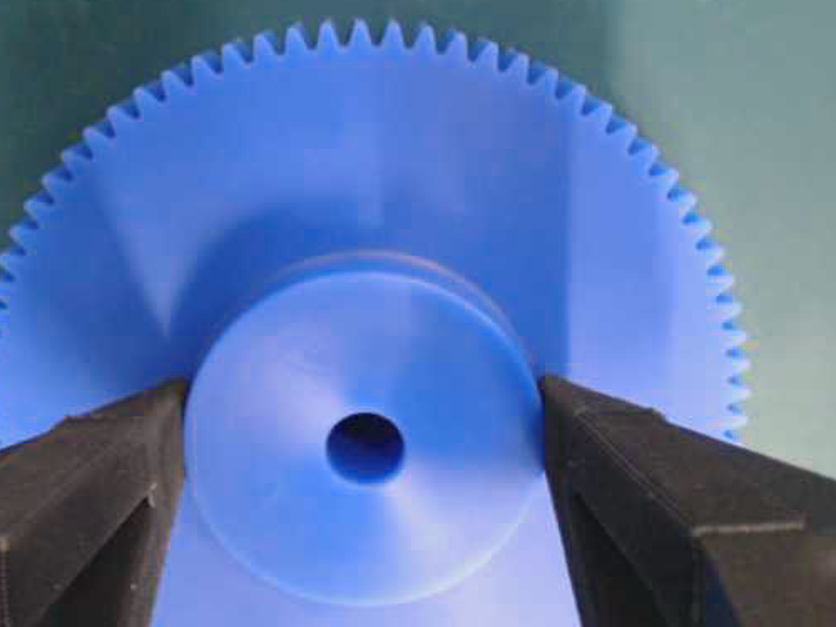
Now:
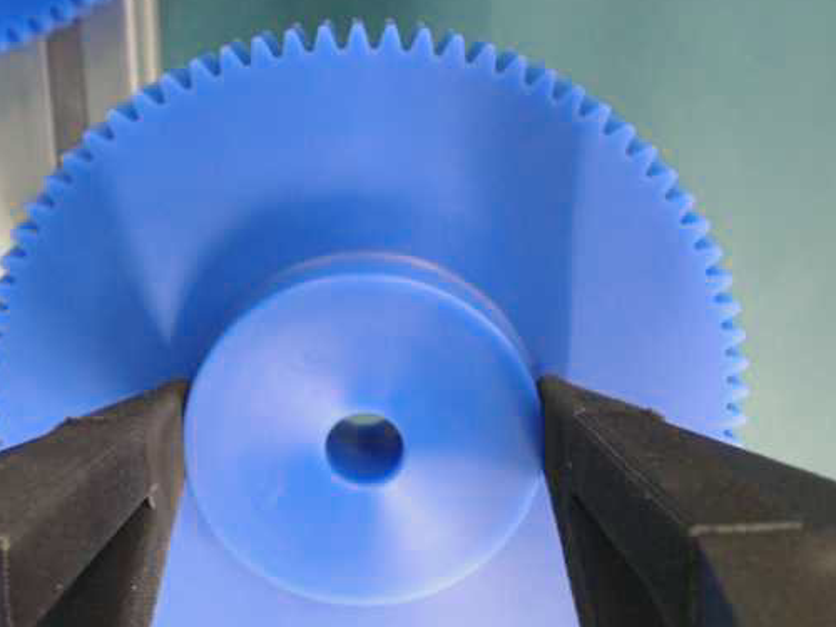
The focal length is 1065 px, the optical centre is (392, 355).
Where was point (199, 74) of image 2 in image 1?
moved
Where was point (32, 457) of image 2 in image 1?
on the gripper
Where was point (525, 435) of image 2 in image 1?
moved
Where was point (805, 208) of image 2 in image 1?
[808, 232]
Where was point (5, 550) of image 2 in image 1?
on the gripper
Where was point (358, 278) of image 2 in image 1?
moved
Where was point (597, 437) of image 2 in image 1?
on the gripper
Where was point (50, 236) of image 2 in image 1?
moved
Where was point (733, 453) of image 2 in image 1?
on the gripper
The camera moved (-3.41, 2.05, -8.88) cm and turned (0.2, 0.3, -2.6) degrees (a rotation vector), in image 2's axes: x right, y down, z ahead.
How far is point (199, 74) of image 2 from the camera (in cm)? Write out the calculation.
Same point in image 1: it moved, so can't triangulate
Depth ≈ 16.2 cm
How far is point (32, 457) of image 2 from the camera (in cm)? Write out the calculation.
Same point in image 1: it moves with the camera, so can't triangulate
Depth ≈ 12.2 cm
